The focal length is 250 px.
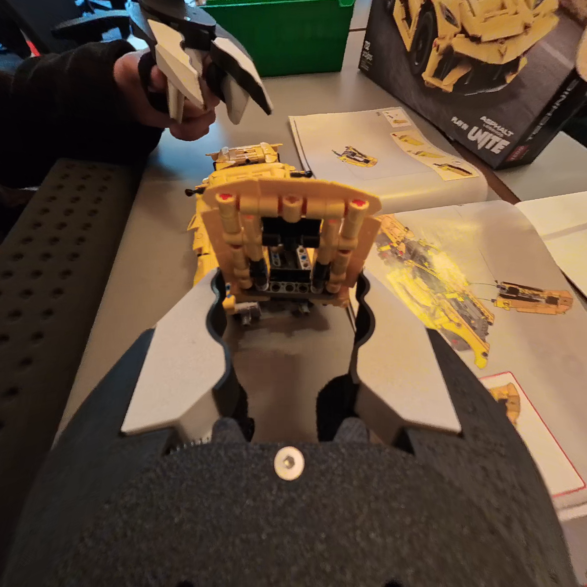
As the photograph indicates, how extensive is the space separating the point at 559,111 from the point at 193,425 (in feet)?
1.483

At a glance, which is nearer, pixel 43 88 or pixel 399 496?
pixel 399 496

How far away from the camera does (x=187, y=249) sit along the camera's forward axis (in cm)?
27.1

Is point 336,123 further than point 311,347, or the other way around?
point 336,123

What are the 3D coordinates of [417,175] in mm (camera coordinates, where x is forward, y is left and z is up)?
(289, -146, 138)

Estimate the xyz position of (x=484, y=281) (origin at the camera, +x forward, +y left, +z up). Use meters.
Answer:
(0.230, -0.178, 0.012)

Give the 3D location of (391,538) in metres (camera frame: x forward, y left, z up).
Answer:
(0.040, -0.016, -0.040)

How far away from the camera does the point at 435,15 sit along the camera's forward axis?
1.115ft

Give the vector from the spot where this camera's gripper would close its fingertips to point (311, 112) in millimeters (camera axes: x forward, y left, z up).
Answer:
(274, -32, 298)

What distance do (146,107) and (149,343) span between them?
1.114ft

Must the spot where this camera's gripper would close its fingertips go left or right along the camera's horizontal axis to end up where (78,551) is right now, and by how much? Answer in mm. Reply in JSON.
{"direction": "left", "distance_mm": 33}

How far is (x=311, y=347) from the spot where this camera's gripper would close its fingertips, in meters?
0.086

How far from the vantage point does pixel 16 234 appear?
0.813 feet

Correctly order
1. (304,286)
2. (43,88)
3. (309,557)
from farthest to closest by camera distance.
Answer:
(43,88) > (304,286) > (309,557)

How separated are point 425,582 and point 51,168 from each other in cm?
49.3

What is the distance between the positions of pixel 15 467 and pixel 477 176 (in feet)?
1.560

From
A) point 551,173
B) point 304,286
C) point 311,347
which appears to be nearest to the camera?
point 304,286

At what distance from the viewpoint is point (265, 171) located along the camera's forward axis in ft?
0.759

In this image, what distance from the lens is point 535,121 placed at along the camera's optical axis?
0.906ft

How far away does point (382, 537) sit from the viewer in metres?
0.041

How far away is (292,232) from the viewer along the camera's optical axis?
0.336ft

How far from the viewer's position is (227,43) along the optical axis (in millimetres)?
254

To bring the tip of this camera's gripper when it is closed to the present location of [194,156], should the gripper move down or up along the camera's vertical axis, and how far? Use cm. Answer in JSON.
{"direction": "up", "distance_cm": 18.9}

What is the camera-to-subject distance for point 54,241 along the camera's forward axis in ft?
0.828

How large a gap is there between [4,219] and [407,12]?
2.026 ft

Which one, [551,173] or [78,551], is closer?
[78,551]

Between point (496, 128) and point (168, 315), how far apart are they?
42.9 cm
